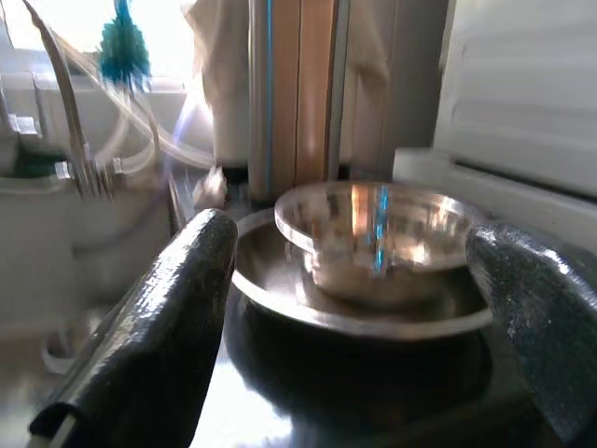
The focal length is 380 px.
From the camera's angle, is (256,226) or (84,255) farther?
(84,255)

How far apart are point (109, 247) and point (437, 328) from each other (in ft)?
1.710

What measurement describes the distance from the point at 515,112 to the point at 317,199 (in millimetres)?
328

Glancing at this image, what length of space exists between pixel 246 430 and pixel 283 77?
1.128 ft

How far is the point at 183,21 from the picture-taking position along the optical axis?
1.546 ft

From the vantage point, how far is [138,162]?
1.483ft

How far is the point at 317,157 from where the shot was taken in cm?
43.3

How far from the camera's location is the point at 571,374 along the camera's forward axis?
6.5cm

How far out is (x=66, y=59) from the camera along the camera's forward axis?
0.425 meters

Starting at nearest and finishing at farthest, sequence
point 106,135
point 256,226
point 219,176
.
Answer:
point 256,226 < point 219,176 < point 106,135

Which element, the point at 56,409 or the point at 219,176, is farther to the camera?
the point at 219,176

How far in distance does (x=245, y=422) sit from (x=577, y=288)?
142 millimetres

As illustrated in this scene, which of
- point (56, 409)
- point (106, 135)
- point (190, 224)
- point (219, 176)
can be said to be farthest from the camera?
point (106, 135)

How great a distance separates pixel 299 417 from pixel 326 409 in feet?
0.042

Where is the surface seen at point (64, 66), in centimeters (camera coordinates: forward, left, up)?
(39.6, 25.2, 16.2)

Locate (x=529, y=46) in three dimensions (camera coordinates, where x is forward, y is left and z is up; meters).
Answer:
(0.446, -0.278, 0.207)

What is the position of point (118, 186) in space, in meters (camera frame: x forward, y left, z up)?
(0.439, 0.214, 0.037)

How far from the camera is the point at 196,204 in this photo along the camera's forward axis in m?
0.425

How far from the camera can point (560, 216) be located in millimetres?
418

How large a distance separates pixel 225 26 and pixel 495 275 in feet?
1.513

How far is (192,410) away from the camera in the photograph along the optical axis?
0.222 feet

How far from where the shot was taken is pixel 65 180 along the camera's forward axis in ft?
1.352

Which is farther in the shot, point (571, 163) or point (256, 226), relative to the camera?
point (571, 163)
